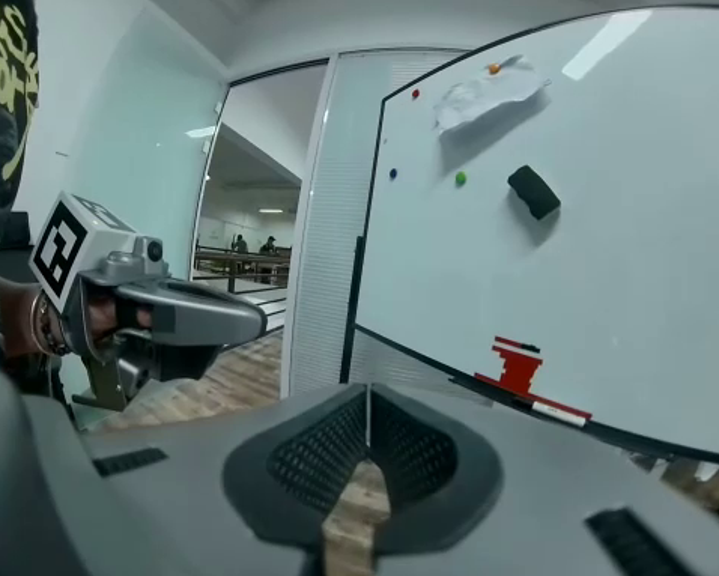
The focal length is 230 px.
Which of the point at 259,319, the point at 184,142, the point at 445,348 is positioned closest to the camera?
the point at 259,319

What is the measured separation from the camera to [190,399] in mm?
1229

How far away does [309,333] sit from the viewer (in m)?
1.079

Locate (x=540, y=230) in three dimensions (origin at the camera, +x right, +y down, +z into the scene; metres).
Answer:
(0.327, -0.100, 0.333)

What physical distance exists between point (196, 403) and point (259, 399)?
41.6 centimetres

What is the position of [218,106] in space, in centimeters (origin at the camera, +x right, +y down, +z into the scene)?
(-105.3, -131.3, 122.5)

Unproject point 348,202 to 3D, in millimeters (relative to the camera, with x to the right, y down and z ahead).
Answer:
(-54, -393, 995)

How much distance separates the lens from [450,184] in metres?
0.494

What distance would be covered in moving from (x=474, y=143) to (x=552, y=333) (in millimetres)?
444

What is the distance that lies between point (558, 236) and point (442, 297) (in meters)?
0.269

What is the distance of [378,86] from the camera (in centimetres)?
93.9

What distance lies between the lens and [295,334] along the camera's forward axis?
43.20 inches

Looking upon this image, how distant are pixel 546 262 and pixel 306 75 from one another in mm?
1755

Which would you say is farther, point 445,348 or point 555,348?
point 445,348

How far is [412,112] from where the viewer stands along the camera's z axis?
1.961 feet

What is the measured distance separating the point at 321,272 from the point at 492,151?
32.64 inches

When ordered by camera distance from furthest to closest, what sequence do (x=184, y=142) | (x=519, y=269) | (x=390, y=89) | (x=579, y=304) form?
(x=184, y=142) → (x=390, y=89) → (x=519, y=269) → (x=579, y=304)

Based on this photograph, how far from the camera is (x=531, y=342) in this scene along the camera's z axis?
1.117 ft

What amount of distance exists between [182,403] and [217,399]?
22.7 cm

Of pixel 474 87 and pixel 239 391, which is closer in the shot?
pixel 474 87

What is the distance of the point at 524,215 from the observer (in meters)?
0.357

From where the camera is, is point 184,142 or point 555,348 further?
point 184,142

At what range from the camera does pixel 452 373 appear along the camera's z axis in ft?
1.529
